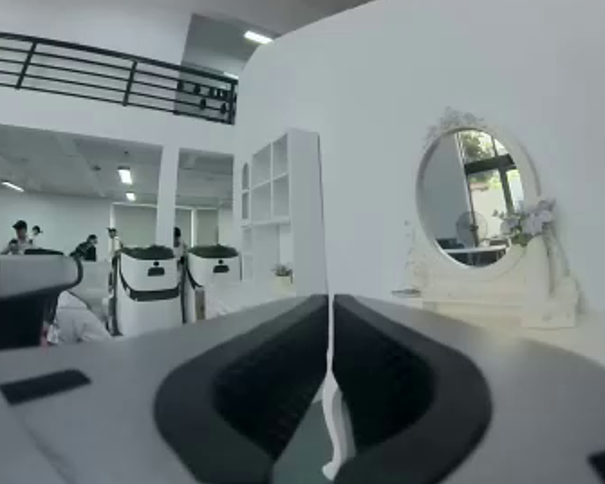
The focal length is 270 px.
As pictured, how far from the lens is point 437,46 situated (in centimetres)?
94.7

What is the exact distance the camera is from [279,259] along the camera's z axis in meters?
2.382

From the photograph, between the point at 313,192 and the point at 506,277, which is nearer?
the point at 506,277

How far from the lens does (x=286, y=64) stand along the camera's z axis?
2.276 metres

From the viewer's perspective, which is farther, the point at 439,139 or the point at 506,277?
the point at 439,139

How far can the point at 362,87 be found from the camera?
55.63 inches

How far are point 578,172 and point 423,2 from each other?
1131 mm

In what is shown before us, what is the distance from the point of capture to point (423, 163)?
43.48 inches

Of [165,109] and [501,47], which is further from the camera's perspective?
[165,109]

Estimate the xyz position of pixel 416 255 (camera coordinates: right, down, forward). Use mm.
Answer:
(502, 76, 1183)

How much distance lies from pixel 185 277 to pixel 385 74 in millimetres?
2883

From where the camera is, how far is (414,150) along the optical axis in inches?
45.47

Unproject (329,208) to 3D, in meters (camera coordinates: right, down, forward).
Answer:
(0.180, -0.219, 1.823)

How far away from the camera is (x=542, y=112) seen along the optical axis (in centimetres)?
65.1

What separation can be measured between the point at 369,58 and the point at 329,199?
0.951 meters

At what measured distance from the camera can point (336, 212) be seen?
5.778 feet

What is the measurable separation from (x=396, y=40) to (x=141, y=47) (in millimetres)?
4166
